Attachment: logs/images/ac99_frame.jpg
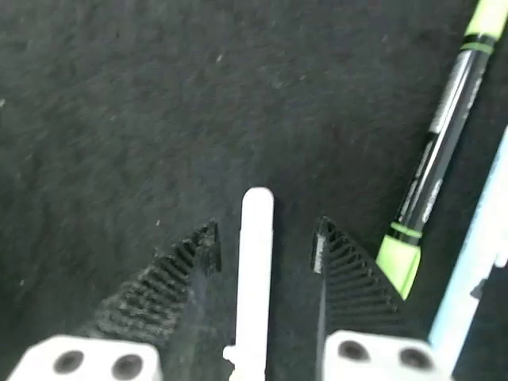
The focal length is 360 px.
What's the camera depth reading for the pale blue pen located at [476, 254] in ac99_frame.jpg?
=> 13.3 centimetres
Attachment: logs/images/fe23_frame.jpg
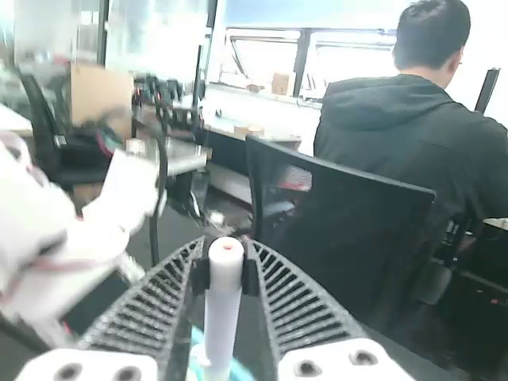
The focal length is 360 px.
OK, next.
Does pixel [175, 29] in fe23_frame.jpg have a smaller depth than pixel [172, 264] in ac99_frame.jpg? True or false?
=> false
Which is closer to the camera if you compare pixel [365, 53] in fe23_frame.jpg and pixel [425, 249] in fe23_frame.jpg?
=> pixel [425, 249] in fe23_frame.jpg
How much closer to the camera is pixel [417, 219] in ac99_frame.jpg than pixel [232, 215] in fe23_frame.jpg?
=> 210.7 centimetres
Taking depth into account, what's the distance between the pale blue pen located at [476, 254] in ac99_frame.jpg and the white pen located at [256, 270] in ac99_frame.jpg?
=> 8.2 centimetres
